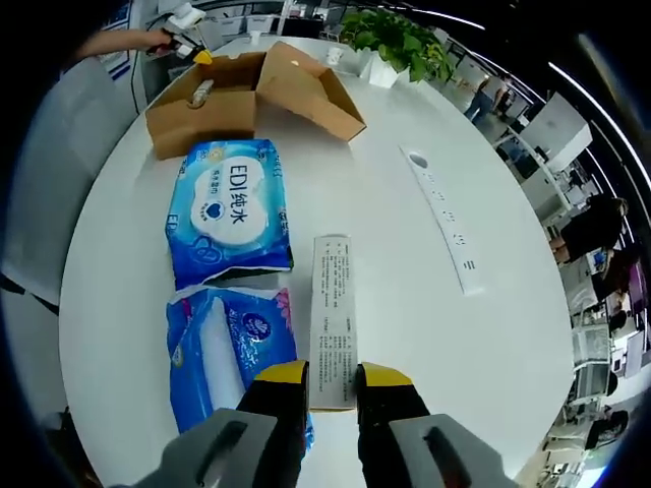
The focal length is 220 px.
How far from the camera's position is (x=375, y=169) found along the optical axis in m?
0.30

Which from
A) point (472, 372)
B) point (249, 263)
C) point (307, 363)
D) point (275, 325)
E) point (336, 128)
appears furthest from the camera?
point (336, 128)

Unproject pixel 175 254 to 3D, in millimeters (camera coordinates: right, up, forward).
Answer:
(-130, 6, 142)

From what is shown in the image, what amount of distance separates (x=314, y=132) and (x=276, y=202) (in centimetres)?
19.6

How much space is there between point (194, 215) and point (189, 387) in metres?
0.14

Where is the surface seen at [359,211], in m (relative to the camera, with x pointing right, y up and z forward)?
(0.031, 0.061, 0.255)

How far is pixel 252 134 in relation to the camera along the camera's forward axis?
0.776 feet

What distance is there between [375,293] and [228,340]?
150 mm

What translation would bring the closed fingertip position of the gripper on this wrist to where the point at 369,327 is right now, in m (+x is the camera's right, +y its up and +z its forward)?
(0.024, -0.008, 0.072)

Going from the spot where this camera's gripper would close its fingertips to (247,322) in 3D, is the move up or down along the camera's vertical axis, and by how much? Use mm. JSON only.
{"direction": "up", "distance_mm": 18}

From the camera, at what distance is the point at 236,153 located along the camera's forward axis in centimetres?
20.1

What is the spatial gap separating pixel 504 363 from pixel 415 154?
40.3 centimetres

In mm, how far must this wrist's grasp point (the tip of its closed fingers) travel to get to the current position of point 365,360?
72

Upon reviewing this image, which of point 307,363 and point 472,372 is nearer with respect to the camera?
point 307,363

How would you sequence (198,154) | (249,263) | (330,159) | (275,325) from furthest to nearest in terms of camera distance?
(330,159) > (198,154) > (249,263) > (275,325)

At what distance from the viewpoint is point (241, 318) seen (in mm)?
121

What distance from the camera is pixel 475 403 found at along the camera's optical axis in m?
0.19

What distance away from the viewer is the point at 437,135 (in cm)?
44.9

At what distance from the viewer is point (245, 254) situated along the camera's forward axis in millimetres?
159

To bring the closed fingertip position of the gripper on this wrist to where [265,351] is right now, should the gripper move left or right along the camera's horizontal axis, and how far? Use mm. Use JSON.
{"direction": "left", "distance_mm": 52}

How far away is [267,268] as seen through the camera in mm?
157

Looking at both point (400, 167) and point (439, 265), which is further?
point (400, 167)

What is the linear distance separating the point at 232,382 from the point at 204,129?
284mm

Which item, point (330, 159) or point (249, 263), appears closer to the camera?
point (249, 263)

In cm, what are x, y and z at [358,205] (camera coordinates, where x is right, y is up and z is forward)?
(3.1, 7.0, 25.9)

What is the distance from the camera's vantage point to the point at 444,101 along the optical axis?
73.5 cm

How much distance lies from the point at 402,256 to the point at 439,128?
0.51 metres
